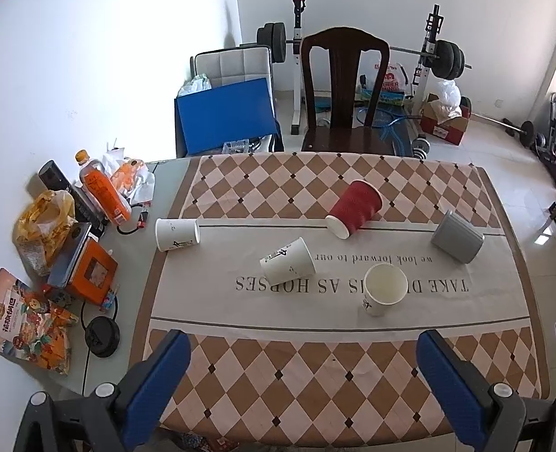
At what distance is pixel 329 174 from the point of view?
2.336 feet

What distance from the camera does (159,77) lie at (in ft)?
3.247

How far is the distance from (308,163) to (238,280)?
38.0cm

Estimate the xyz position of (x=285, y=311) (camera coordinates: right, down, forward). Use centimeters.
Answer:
(1.3, 16.0, 50.2)

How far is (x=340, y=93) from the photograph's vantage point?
1280 mm

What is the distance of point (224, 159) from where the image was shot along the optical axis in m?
0.787

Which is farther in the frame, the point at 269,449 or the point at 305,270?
the point at 269,449

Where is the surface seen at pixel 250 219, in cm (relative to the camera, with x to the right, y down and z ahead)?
(-6.5, -1.7, 64.4)

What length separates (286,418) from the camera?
1.251ft

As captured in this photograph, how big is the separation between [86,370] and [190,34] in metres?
1.531

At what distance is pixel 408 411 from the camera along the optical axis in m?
0.360

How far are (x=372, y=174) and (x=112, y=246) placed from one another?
720 millimetres

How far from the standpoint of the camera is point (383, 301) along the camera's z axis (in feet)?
1.485

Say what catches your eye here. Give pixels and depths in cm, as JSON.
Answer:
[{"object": "grey cup", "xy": [456, 242], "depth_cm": 49.2}, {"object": "dark wooden chair", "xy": [344, 94], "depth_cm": 128.1}, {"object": "checkered tablecloth", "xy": [299, 377], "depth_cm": 42.4}, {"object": "red ribbed cup", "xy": [354, 209], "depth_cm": 55.4}, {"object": "white paper cup", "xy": [383, 287], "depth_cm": 45.9}, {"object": "orange box", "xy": [90, 273], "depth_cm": 50.0}]

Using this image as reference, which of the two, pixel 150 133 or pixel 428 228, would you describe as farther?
pixel 150 133

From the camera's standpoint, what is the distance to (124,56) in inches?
28.27

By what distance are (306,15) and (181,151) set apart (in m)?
1.625

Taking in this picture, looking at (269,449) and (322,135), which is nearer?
(269,449)
